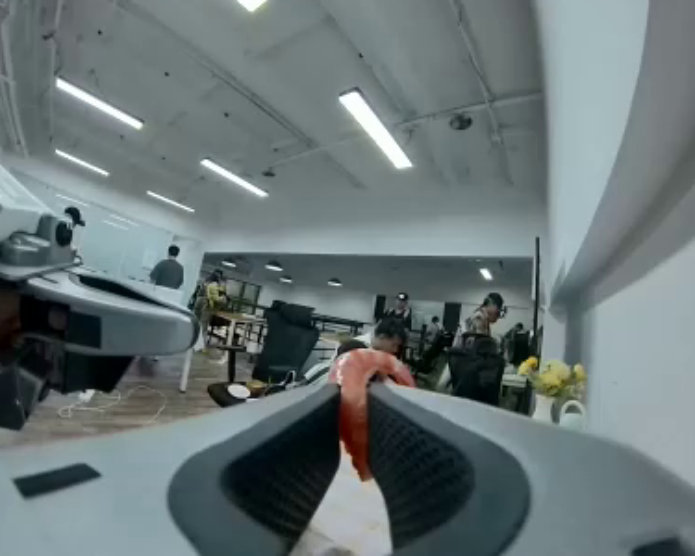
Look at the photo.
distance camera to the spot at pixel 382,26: 1.64 m
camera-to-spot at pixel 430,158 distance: 3.38 m
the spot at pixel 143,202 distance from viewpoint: 5.79 m
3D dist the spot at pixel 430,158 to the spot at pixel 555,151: 2.04 m
